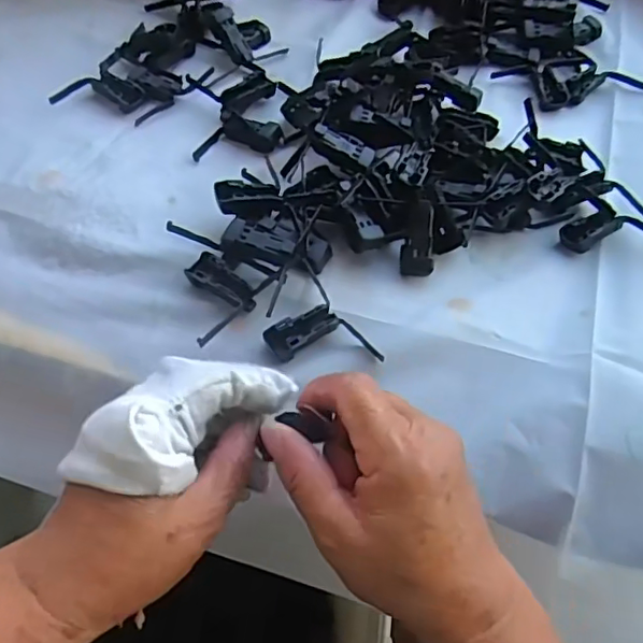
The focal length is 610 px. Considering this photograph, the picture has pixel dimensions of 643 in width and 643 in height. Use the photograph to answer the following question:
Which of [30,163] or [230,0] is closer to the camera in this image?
[30,163]

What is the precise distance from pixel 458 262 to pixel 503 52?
230 mm

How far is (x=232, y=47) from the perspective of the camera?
49.2 centimetres

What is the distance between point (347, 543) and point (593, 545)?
15.3cm

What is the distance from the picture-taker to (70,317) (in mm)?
369

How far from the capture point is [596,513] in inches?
12.60

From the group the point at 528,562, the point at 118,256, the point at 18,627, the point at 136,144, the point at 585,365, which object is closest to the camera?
the point at 18,627

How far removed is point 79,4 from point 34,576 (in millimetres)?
498

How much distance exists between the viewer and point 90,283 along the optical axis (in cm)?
38.6

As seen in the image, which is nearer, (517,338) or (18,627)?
(18,627)

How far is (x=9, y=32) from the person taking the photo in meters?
0.518

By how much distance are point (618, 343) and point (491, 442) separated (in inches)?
4.20

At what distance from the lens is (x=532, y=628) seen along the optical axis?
0.830 feet

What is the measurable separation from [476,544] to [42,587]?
17.3 centimetres

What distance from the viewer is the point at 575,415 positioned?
13.40 inches

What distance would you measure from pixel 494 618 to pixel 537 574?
81mm

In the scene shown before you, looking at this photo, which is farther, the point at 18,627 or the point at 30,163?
the point at 30,163

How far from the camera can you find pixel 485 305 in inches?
15.49

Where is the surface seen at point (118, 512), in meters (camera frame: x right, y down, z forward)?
(-0.079, 0.075, 0.237)

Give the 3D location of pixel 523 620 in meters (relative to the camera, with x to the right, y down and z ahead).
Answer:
(0.084, 0.124, 0.252)

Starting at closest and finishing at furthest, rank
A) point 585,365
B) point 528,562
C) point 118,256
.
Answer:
point 528,562 → point 585,365 → point 118,256

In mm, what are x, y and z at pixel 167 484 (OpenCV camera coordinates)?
(-60, 63, 236)

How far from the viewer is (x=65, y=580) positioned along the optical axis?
0.763 feet
